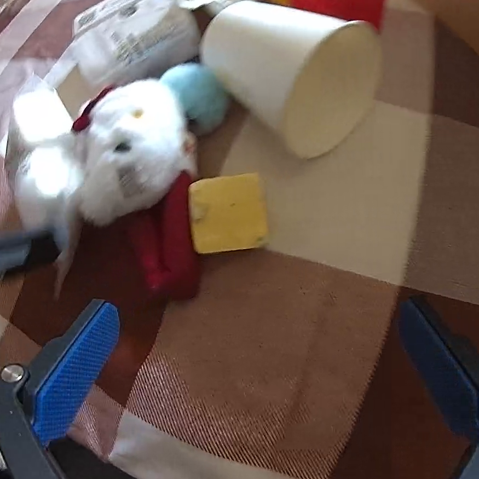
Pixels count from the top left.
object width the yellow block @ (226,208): 1.4 inches
